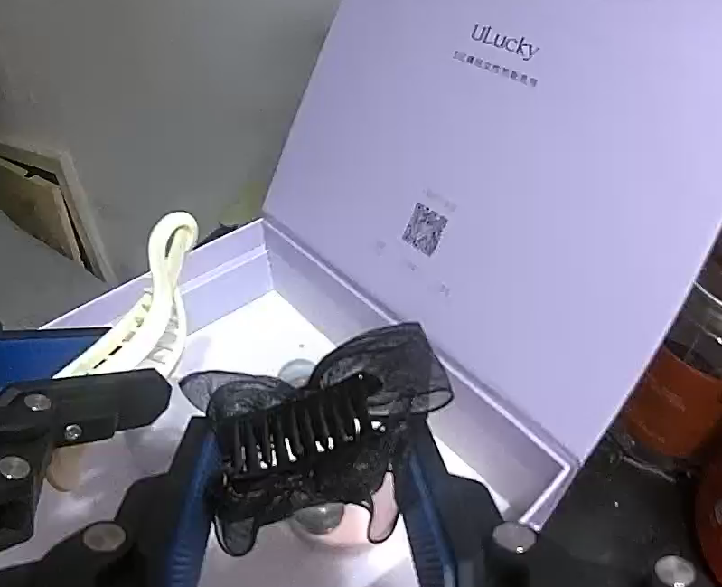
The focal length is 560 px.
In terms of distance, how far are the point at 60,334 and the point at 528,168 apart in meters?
0.183

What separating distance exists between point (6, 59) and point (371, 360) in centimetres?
86.6

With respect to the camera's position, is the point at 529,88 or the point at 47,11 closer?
the point at 529,88

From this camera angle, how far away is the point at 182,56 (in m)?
0.508

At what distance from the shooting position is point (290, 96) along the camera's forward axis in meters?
0.474

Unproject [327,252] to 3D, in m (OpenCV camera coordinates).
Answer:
(-0.017, -0.021, 0.290)

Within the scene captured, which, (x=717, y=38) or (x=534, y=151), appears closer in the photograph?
(x=717, y=38)

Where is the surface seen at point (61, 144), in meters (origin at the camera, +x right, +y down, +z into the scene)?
(-0.450, -0.228, 0.734)

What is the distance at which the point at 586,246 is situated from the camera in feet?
0.649

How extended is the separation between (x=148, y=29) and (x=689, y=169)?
53.2cm

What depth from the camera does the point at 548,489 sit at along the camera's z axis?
195 mm

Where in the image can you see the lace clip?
(311,439)

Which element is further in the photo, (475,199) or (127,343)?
(475,199)

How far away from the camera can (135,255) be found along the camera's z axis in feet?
2.658

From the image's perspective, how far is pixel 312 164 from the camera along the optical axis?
0.296 metres

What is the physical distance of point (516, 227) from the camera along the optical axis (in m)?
0.217

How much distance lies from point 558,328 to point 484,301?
1.39 inches

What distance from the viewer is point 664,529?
233 mm
